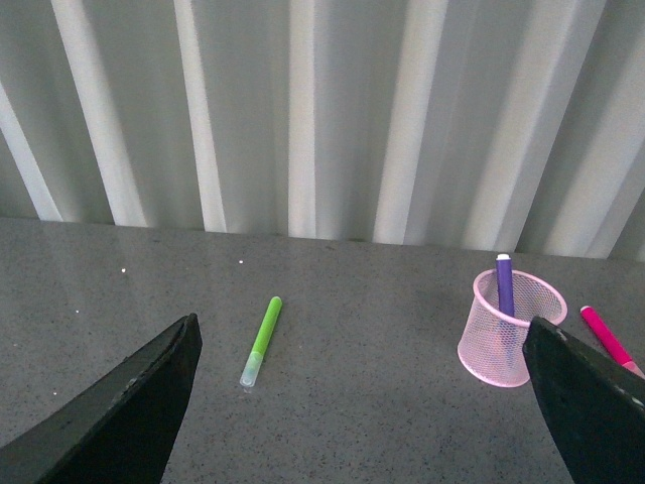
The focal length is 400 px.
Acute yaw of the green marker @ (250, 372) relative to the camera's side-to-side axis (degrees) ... 81°
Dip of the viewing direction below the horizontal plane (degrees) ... 30°
